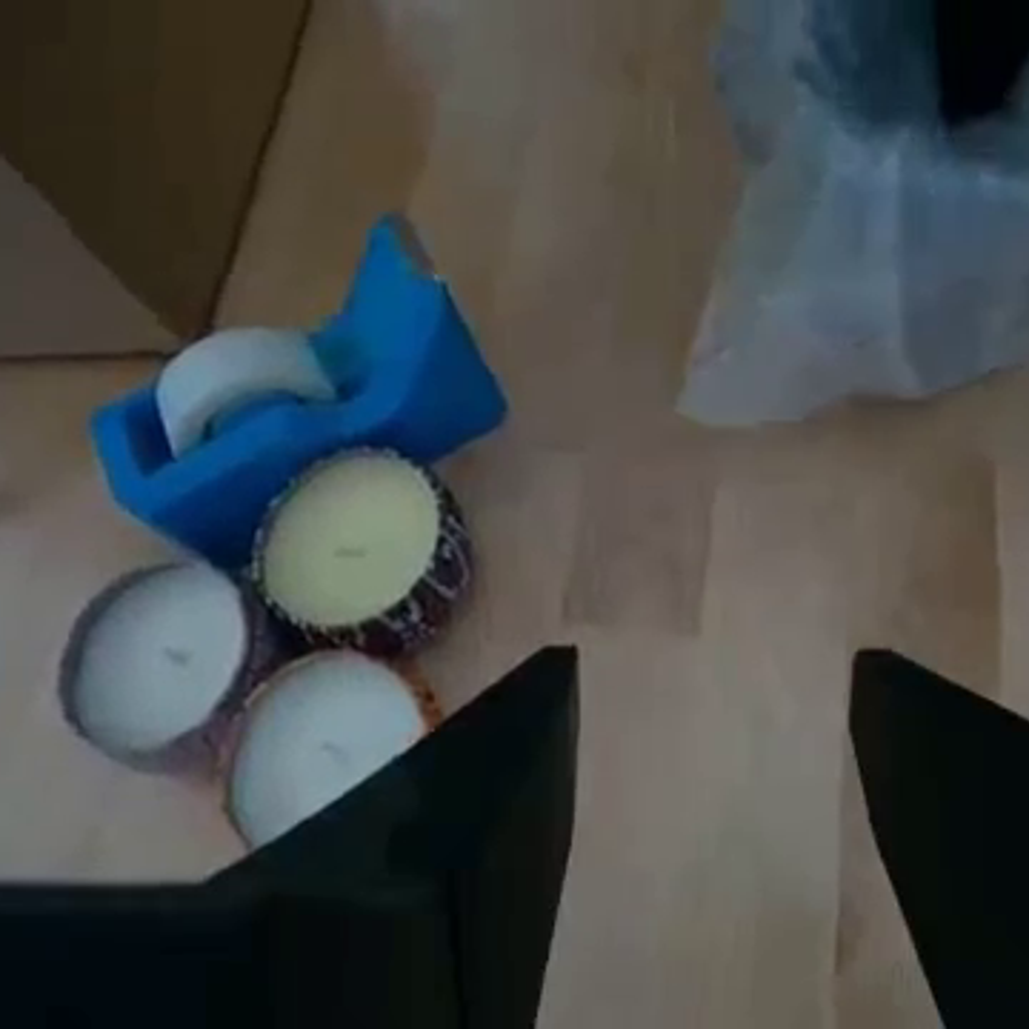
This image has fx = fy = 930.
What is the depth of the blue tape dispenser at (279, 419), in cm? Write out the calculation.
Actual span ≈ 11.2 cm
Opposite edges: (128, 510), (459, 312)
Span in the image = √((459 - 128)² + (510 - 312)²) = 386 px
Depth = focal length × actual span / span in the image = 930 × 11.2 / 386 = 27.0 cm
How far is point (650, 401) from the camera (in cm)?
31.3
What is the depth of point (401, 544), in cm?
26.7
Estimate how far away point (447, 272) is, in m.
0.35
